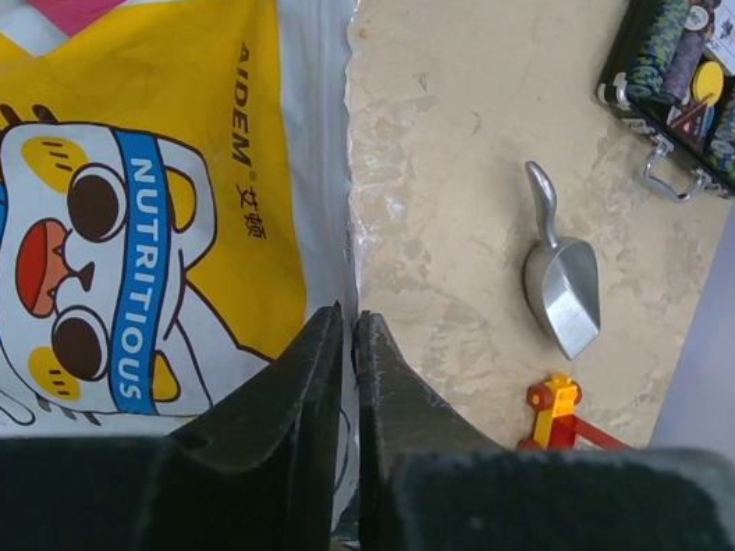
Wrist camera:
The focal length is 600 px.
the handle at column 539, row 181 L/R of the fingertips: Right
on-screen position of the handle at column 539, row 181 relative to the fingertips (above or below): Above
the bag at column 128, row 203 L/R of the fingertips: Left
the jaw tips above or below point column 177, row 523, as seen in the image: Above
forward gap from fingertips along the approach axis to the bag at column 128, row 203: 5 centimetres
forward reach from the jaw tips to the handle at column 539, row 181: 30 centimetres
